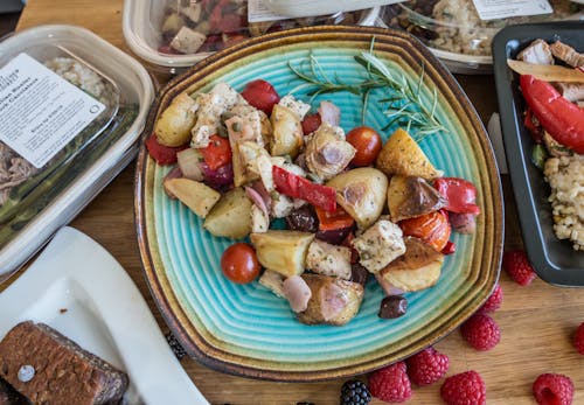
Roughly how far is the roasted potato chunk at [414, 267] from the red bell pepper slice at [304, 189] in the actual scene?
Approx. 9.0 centimetres.

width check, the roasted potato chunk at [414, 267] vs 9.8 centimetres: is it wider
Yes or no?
No.

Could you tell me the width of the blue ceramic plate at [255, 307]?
Approx. 26.1 centimetres.

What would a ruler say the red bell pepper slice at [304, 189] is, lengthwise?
Approx. 4.7 centimetres.

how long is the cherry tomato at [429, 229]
Approx. 3.5 centimetres.

